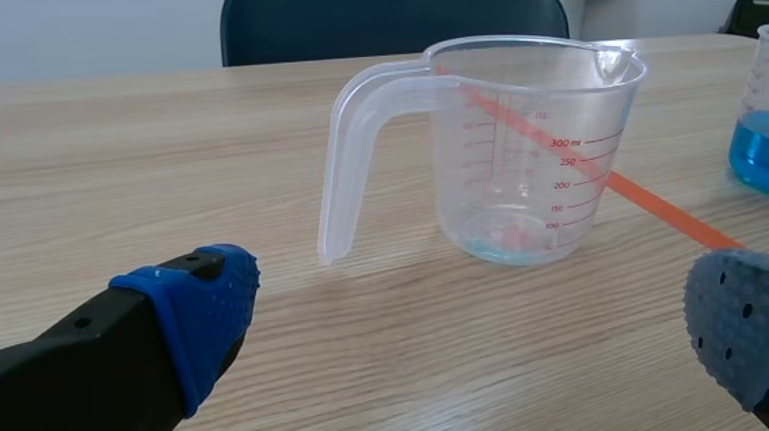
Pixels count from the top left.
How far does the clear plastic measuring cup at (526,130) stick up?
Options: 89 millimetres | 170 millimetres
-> 89 millimetres
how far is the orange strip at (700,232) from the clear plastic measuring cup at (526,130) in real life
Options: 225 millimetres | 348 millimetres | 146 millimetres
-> 146 millimetres
